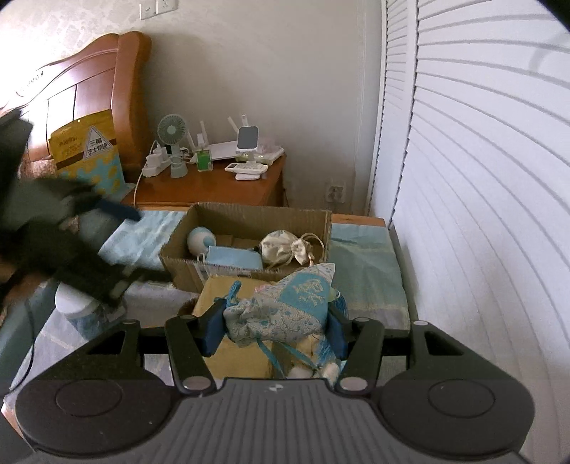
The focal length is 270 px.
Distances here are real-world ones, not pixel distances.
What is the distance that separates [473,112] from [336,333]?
25.9 cm

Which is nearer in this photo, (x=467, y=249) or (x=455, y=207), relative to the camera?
(x=467, y=249)

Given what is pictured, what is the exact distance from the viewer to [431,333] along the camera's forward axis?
0.253 feet

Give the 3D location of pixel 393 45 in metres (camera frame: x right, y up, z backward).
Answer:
(0.322, 0.558, -0.533)

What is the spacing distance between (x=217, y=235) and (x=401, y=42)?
0.630 meters

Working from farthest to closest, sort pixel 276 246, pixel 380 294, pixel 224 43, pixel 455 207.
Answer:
pixel 224 43 → pixel 276 246 → pixel 380 294 → pixel 455 207

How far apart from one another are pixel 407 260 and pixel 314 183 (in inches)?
27.99

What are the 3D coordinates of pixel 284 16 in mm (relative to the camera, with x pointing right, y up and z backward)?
(19, 777, -652)

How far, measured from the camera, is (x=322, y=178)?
1.038 meters

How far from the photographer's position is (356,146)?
36.31 inches

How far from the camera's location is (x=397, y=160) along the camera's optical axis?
46.8 cm

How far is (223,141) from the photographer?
987mm

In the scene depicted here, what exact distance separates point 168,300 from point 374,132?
85.4 cm

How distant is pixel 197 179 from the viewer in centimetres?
80.6

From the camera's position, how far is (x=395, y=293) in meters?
0.352

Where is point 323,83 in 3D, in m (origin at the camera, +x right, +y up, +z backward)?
(0.156, 0.566, -0.795)

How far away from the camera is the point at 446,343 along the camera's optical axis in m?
0.069

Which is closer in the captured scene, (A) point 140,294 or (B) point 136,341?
(B) point 136,341

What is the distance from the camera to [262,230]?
1.440 ft

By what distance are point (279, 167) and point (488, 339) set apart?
2.645 ft

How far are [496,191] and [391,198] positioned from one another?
356 millimetres

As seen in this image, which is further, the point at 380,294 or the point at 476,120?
the point at 380,294

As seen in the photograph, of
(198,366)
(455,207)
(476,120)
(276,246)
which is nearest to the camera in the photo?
(198,366)
